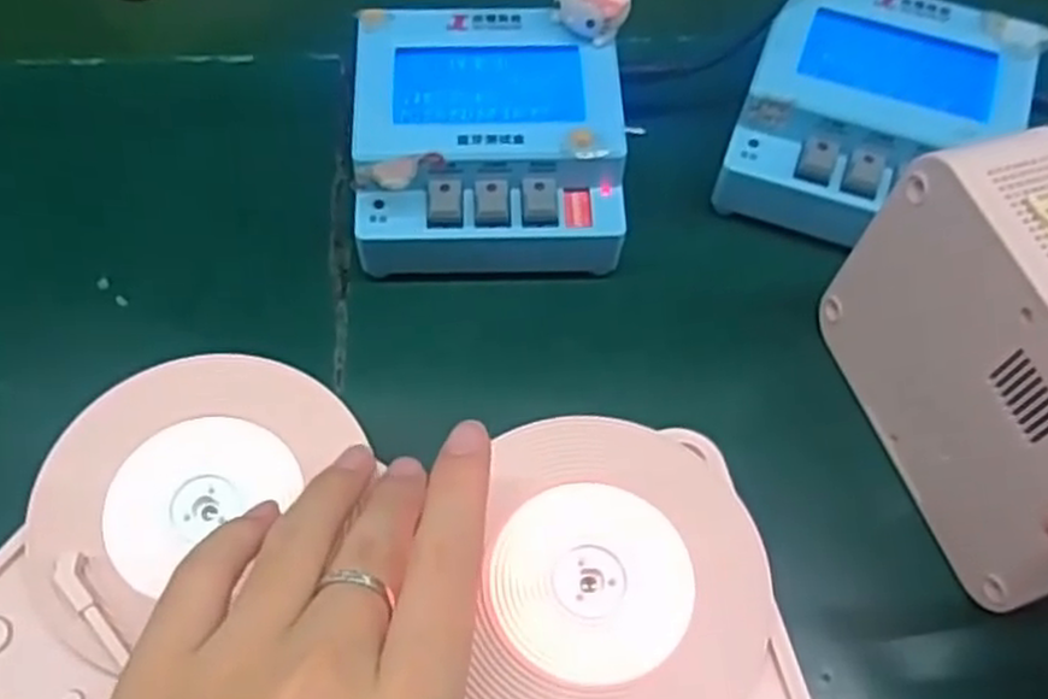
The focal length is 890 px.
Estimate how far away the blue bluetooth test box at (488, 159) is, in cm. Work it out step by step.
Endpoints: (350, 142), (627, 142)
Actual size: about 11.0 cm
Size in pixels = 627 - 350 = 277 px
Distance = focal length * actual size / size in pixels = 890 * 11.0 / 277 = 35.3 cm
